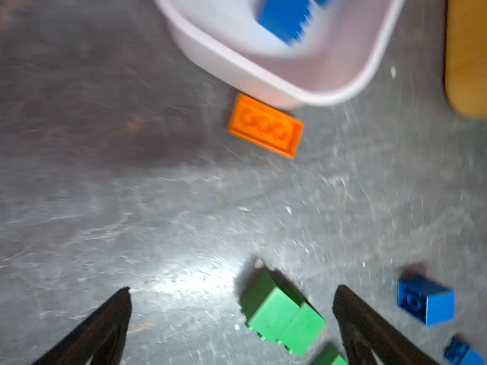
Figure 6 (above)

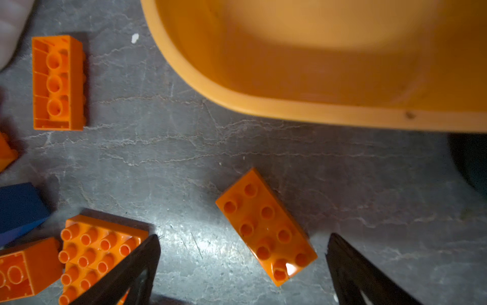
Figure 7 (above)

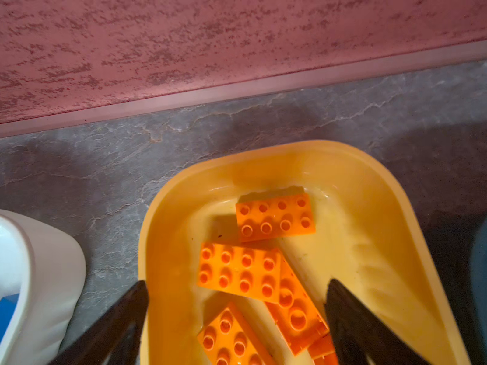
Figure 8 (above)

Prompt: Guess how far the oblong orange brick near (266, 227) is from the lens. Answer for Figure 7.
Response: It's about 4.2in away.

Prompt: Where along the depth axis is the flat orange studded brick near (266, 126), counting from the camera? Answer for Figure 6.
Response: Estimated at 7.5in.

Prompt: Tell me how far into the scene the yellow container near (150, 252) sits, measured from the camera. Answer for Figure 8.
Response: The camera is 5.1in from the yellow container near (150, 252).

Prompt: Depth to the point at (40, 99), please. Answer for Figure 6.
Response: Roughly 6.0in.

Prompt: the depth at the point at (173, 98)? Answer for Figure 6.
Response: About 6.9in.

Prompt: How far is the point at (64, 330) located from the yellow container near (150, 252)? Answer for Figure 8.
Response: approx 5.2in

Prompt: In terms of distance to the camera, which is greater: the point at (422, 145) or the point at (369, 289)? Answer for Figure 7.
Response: The point at (422, 145), by depth.

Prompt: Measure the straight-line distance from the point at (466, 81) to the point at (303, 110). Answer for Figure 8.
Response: About 6.0in apart.

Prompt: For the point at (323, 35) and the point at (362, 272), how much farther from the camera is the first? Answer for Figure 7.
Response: By about 1.8in.

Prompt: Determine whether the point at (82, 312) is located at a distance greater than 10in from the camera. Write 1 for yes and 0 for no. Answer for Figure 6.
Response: 0

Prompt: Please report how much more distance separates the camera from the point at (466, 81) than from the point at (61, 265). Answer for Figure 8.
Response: My estimate is 1.8in.

